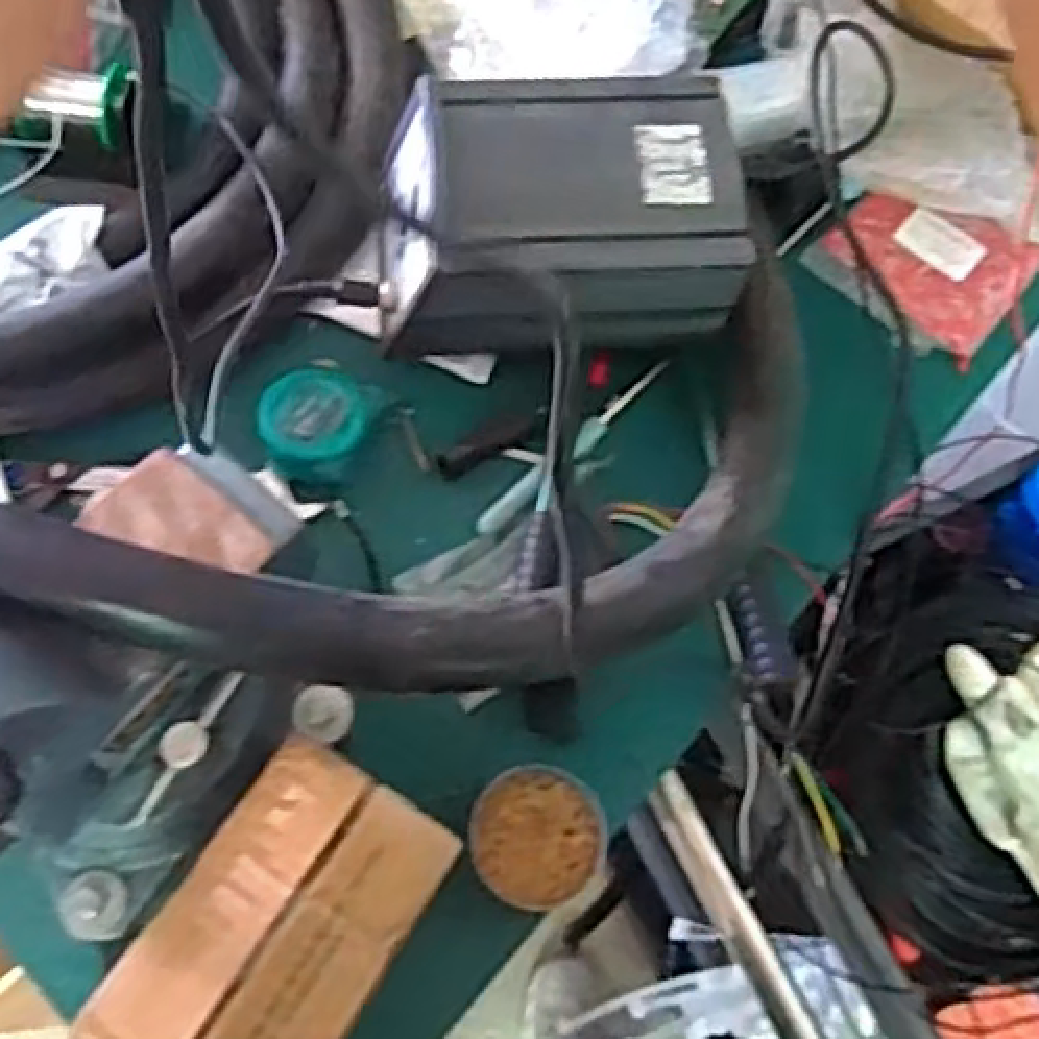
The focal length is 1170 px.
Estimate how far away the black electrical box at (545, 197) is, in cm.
64.5
